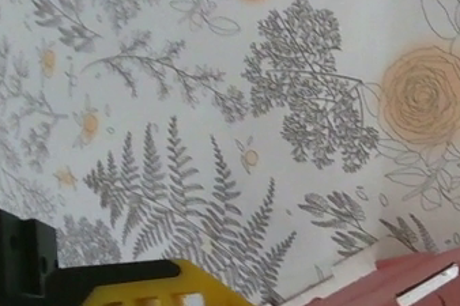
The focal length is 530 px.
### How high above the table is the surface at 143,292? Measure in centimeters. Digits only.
11.0

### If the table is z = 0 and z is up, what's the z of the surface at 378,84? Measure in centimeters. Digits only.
0.0

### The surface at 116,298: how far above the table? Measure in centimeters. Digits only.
11.8

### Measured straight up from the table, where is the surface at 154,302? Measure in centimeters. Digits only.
10.7

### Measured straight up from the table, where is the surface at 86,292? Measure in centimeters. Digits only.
12.4

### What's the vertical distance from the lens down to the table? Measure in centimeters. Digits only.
21.8

